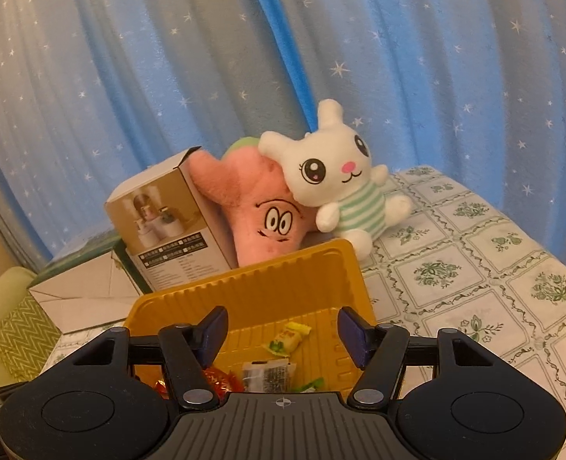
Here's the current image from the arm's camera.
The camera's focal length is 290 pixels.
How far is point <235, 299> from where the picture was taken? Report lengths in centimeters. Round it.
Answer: 31 centimeters
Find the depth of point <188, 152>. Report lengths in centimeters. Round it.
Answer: 39 centimeters
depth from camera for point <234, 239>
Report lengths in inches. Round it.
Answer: 16 inches
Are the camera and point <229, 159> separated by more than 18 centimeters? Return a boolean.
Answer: true
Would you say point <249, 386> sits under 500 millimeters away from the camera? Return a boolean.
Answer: true
